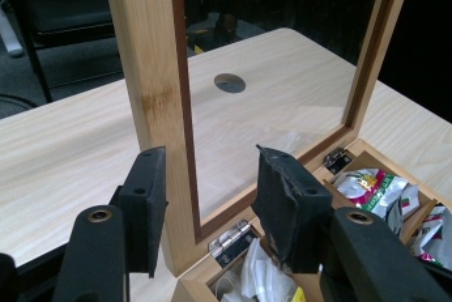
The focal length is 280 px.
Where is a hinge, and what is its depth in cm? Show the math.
Pixel: (229, 246)
Opposite edges: (224, 232), (241, 254)
Size in pixels = sqrt((241 - 224)**2 + (254 - 232)**2) = 28 px
Actual size ~ 1.9 cm
Distance = focal length * actual size / size in pixels = 280 * 1.9 / 28 = 19.0 cm
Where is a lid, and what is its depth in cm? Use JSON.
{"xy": [269, 92], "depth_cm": 17.1}
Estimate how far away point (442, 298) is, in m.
0.048
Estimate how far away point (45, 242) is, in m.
0.253
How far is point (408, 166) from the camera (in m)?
0.369
